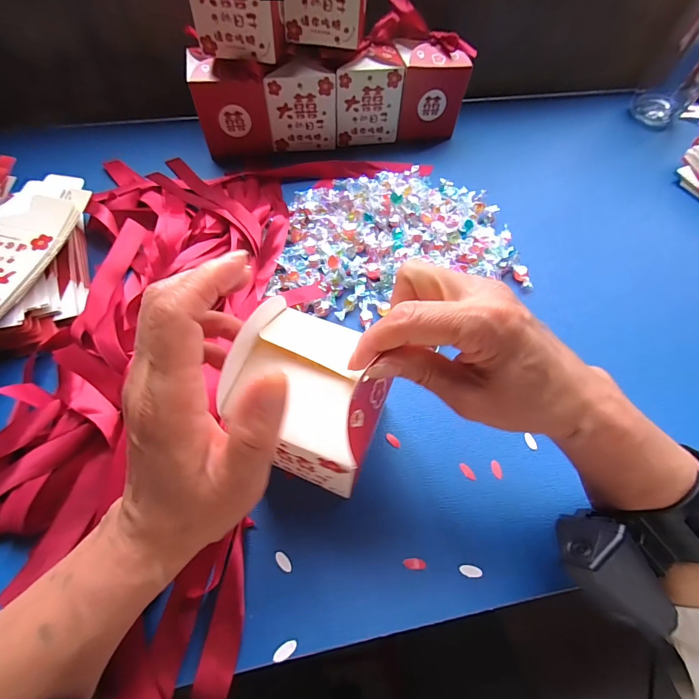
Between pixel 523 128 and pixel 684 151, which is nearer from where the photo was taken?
pixel 684 151

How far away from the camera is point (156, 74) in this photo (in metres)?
0.484

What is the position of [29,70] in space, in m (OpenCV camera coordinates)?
(-0.406, -0.355, 0.455)

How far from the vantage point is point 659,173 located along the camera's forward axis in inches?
19.40

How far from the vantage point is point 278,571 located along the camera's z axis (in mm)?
227

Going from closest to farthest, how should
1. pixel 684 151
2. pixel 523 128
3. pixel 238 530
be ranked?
pixel 238 530, pixel 684 151, pixel 523 128

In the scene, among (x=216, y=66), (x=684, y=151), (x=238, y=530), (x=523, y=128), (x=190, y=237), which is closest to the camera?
(x=238, y=530)

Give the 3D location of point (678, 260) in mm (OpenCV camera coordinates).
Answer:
(465, -126, 507)

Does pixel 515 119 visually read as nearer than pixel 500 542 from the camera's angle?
No

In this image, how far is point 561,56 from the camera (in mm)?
587

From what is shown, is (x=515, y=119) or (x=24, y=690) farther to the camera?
(x=515, y=119)

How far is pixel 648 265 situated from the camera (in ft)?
1.791

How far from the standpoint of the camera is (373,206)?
373mm

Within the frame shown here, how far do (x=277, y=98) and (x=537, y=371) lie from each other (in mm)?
429

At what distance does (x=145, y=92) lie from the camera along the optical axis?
49.2 centimetres

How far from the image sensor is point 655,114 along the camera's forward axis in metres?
0.562

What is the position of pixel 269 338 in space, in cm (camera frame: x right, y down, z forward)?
(-4.5, -0.6, 20.0)

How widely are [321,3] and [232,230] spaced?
25.6 cm

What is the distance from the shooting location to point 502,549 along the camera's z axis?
23.4 cm

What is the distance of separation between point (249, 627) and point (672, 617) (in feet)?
0.752

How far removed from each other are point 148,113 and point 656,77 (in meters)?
0.744

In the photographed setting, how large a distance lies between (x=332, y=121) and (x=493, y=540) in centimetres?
47.4

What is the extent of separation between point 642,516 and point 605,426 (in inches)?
2.66
